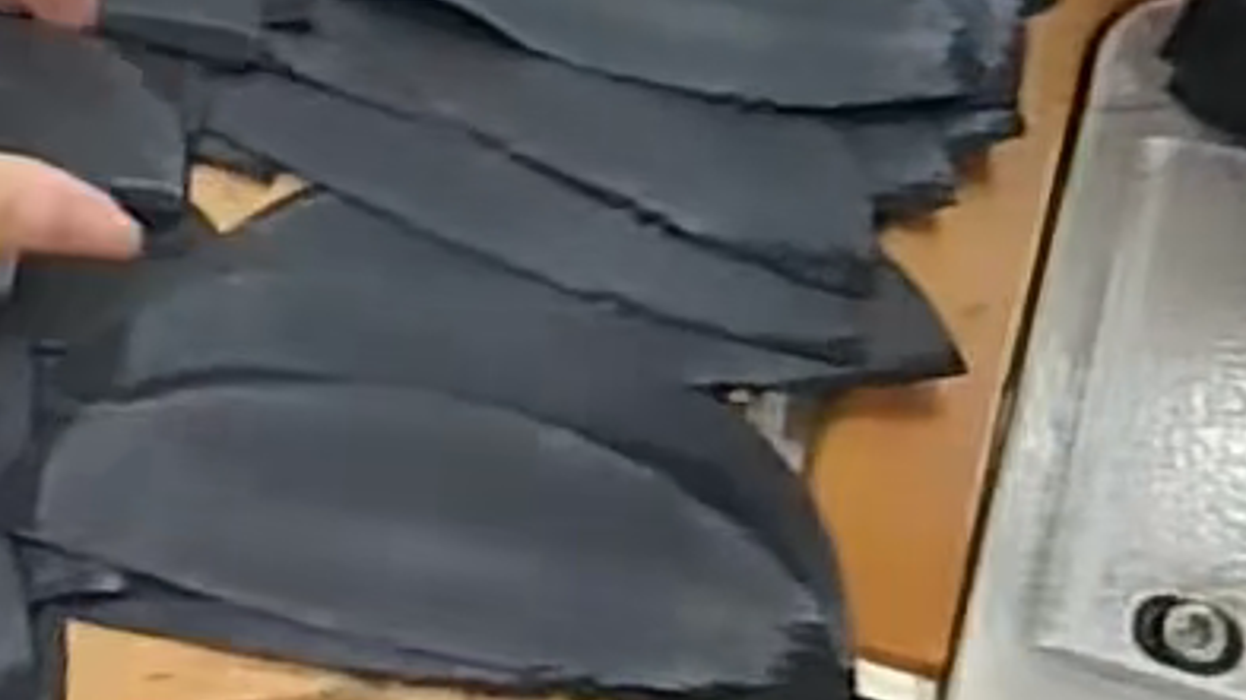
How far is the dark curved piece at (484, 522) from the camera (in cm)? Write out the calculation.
Edge pixels: (34, 502), (833, 618)
True span ~ 14.2 cm
Span in pixels = sqrt((833 - 34)**2 + (618 - 502)**2) = 807 px
Focal length ~ 1800 px
Distance from the camera = focal length * true span / span in pixels = 1800 * 14.2 / 807 = 31.7 cm
